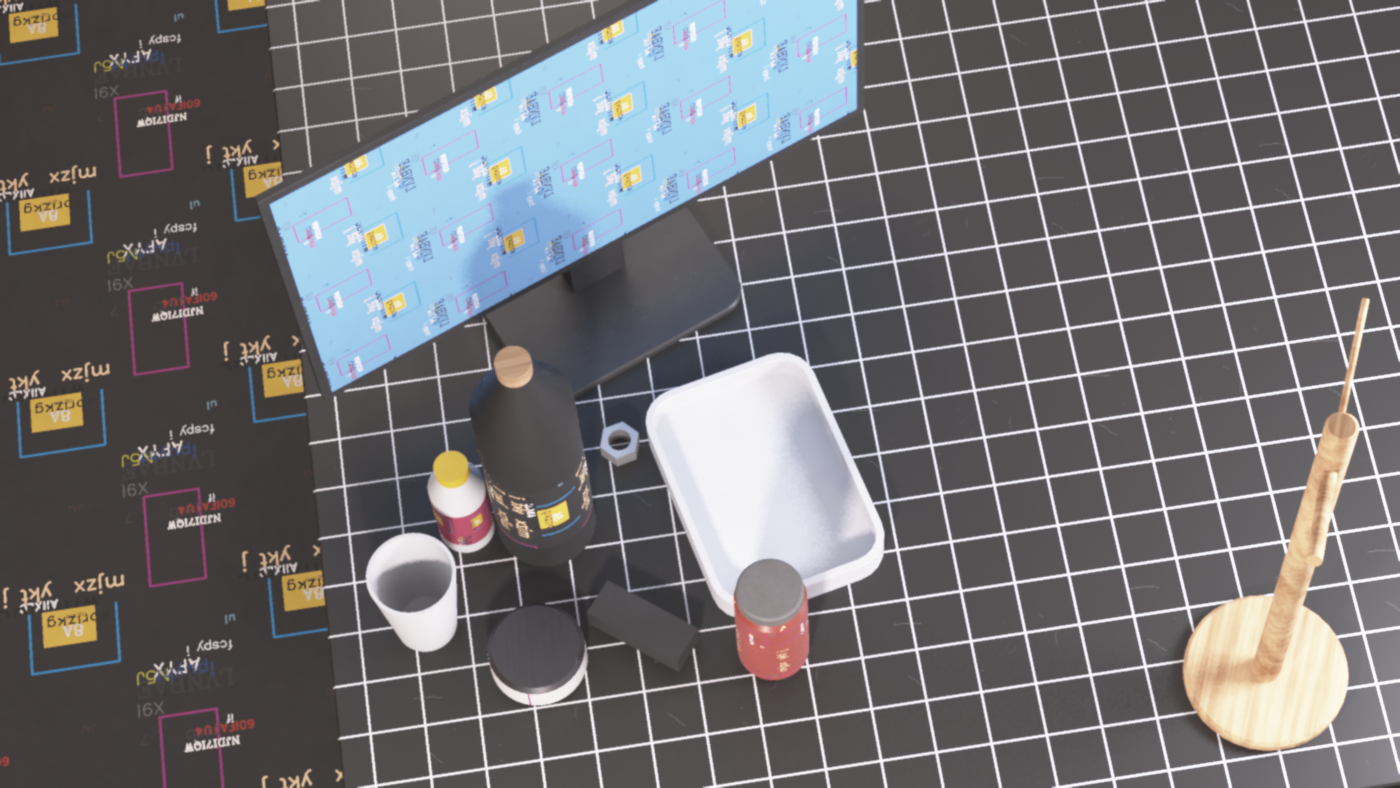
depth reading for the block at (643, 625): 273cm.
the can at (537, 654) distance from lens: 271cm.
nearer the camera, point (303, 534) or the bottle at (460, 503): The bottle at (460, 503).
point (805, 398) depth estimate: 284cm.
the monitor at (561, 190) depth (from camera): 271cm.
